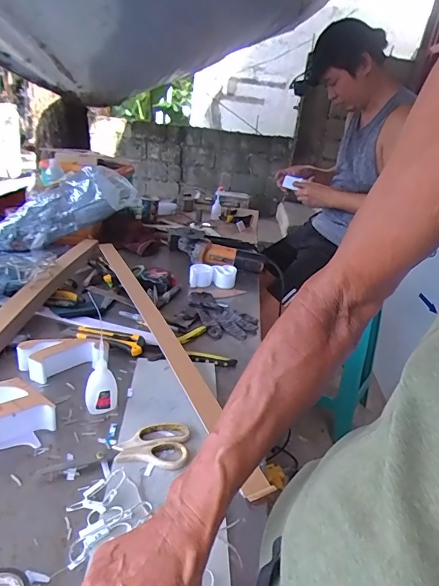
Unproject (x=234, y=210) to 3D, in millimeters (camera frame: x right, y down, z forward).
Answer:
(65, -358, 1807)

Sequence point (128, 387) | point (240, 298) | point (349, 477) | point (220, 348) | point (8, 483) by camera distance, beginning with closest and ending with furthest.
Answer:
1. point (349, 477)
2. point (8, 483)
3. point (128, 387)
4. point (220, 348)
5. point (240, 298)

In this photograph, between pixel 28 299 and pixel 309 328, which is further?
pixel 28 299

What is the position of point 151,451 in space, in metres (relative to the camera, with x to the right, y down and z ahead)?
(-0.088, 0.205, 0.534)

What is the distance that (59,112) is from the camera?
7.439 ft

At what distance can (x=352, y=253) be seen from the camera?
0.345m

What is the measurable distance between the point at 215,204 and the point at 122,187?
2.182ft

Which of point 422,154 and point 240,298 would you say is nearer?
point 422,154

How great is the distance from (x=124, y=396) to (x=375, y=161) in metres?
1.151

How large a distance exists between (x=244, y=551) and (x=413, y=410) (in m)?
0.319

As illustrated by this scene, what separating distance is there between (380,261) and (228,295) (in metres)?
0.742

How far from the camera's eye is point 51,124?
240.2 centimetres

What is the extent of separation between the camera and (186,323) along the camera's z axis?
87.6cm

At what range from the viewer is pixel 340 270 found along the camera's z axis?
14.21 inches

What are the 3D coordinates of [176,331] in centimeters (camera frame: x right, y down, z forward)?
(-8.9, 8.0, 85.3)

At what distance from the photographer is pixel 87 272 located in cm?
103.2

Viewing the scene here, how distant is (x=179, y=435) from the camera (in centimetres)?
56.7

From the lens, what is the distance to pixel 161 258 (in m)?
1.284

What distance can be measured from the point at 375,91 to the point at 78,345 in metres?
1.205

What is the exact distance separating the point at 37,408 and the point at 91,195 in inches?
26.91

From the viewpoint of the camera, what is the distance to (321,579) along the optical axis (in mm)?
230

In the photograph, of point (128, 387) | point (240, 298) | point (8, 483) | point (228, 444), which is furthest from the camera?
point (240, 298)

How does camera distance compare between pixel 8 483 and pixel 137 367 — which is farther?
pixel 137 367
